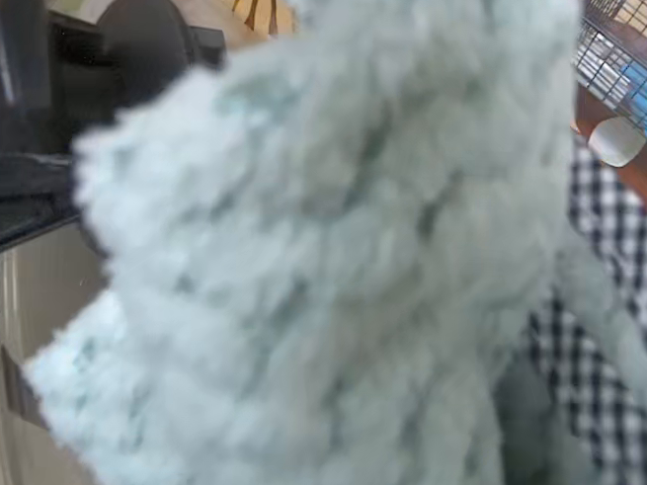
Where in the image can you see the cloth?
(333,237)

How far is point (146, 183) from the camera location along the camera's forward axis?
0.058 meters

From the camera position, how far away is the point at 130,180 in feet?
0.192

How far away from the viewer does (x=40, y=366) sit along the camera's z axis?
0.097 metres

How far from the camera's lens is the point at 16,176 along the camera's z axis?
5.11 inches
